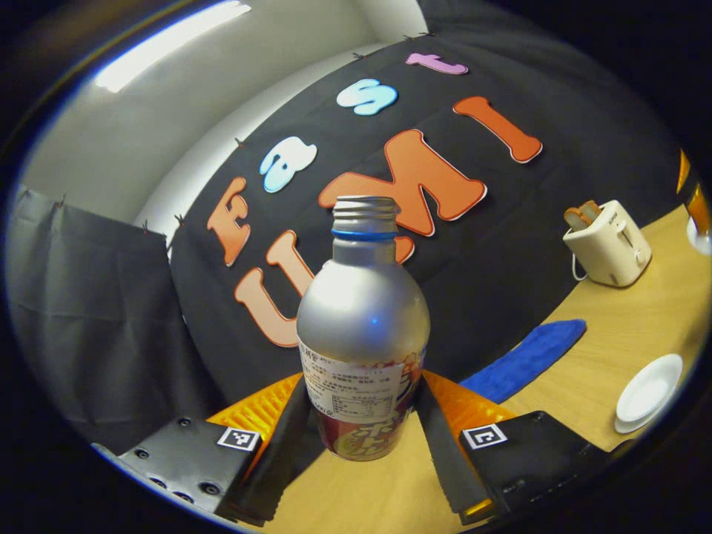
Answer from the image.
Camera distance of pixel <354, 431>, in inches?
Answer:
3.9 in
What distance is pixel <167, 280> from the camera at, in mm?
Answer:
864 mm
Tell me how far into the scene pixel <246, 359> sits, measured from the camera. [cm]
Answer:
61.2 cm
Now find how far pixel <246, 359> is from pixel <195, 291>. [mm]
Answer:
418 mm
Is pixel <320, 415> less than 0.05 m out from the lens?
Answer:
no
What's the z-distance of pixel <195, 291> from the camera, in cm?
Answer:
79.3 cm
